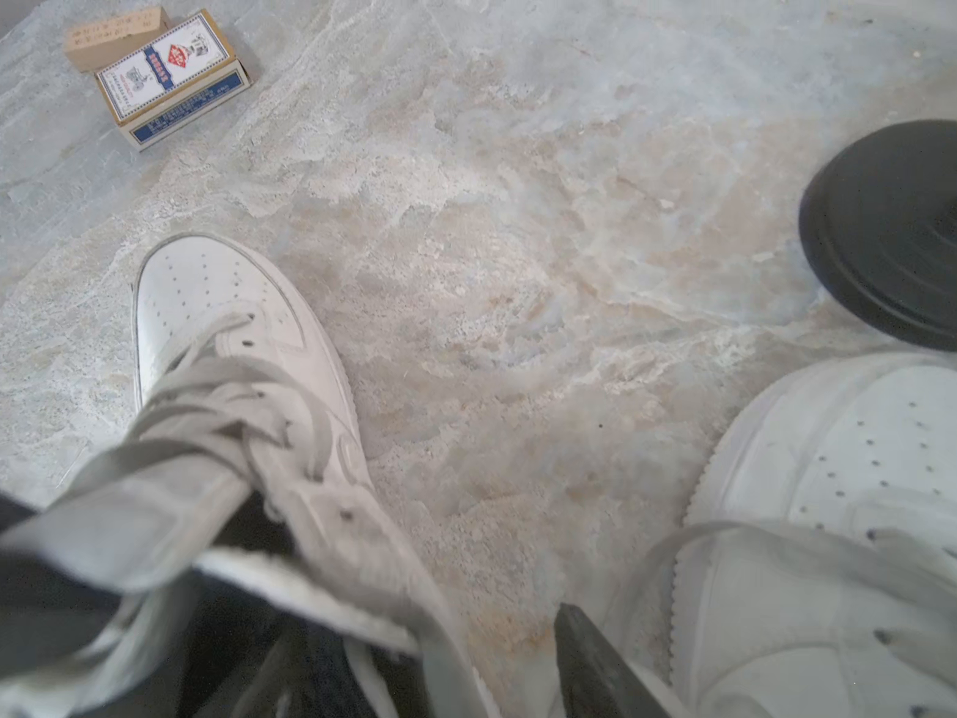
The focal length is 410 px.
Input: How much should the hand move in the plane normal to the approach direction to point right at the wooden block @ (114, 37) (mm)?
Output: Shift 245 millimeters to the left and 173 millimeters up.
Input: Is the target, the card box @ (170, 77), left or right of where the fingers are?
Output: Hmm, left.
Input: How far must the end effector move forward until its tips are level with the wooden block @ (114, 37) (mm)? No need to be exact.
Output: Approximately 332 millimeters.
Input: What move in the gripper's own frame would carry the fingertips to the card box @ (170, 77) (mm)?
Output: The hand-frame displacement from the fingertips to the card box @ (170, 77) is 182 millimeters to the left, 141 millimeters up and 282 millimeters forward.
